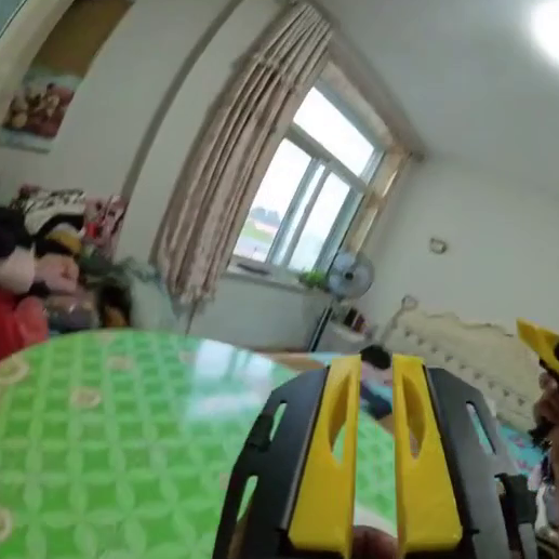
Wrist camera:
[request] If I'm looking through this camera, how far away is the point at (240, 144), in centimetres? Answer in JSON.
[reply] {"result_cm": 196.4}
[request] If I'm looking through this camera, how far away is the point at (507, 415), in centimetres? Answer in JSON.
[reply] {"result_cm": 189.9}
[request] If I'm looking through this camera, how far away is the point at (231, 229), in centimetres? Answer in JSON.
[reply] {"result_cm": 225.2}
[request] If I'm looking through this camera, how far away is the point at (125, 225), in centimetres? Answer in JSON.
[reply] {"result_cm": 187.7}
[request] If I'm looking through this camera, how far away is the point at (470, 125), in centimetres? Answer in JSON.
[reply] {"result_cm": 228.0}
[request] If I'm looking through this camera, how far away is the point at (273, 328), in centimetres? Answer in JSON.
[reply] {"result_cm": 290.7}
